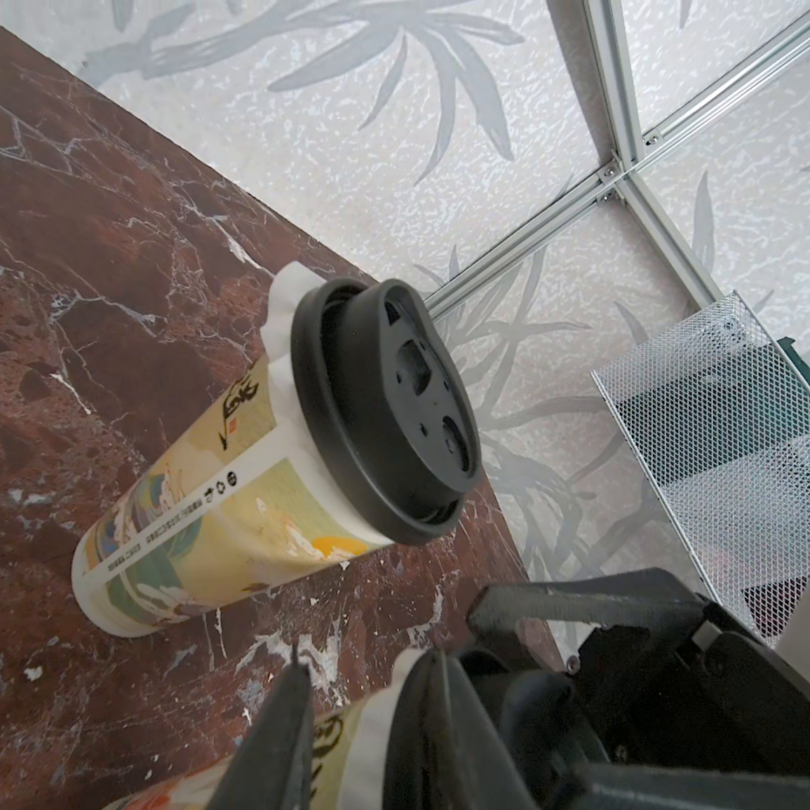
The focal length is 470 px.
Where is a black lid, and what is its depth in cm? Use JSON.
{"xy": [386, 407], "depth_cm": 12.8}
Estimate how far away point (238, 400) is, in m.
0.157
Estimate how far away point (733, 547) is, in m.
0.540
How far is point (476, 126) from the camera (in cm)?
60.7
